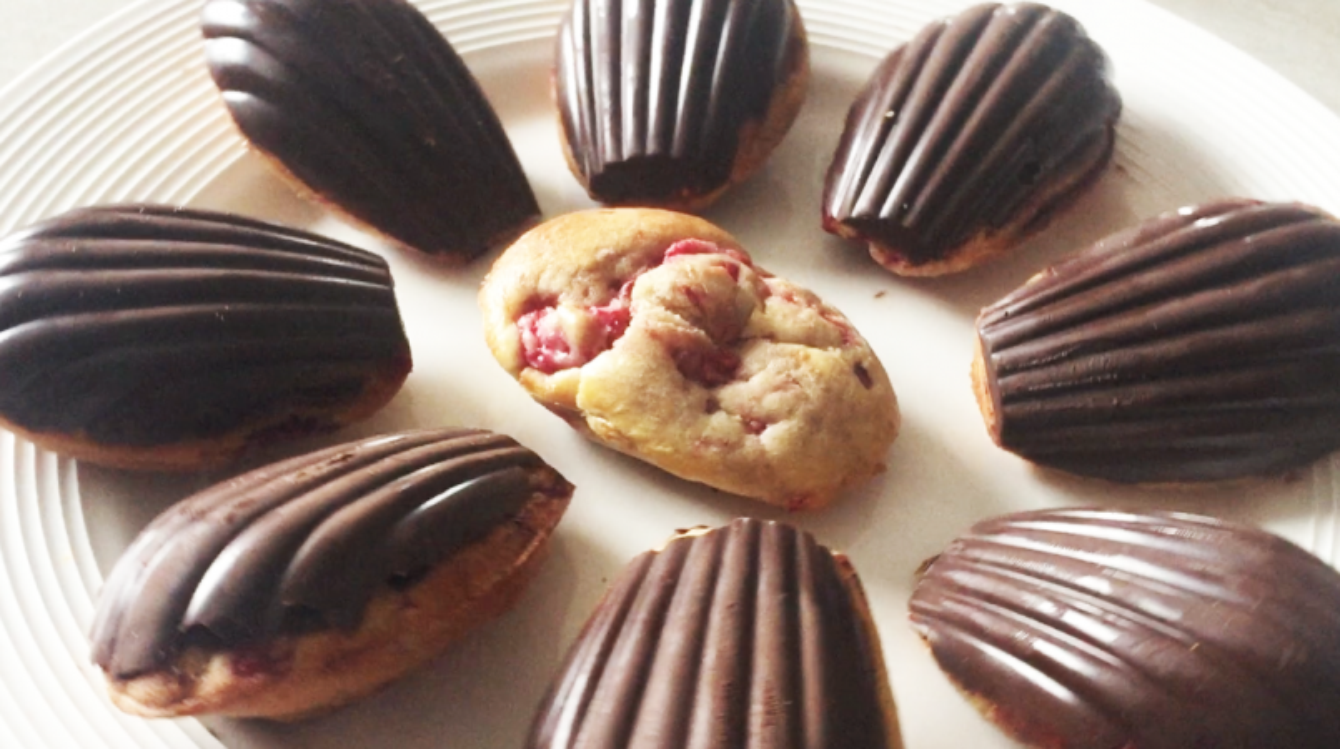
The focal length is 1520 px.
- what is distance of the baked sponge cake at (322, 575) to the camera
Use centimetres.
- 20.7 cm
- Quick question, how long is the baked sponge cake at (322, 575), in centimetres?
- 7.0 cm
